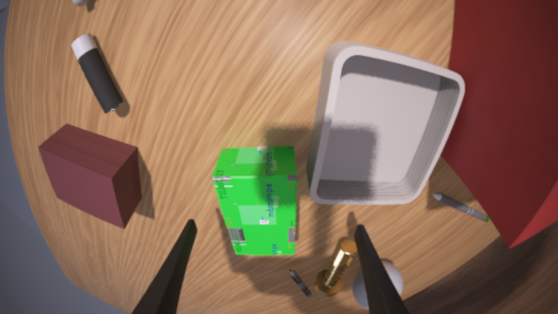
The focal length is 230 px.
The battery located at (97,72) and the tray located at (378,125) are 16.7 centimeters apart.
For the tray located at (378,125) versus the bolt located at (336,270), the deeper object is the bolt.
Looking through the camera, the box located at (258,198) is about 11.9 centimeters away.
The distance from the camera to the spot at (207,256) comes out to 21.0 centimeters.
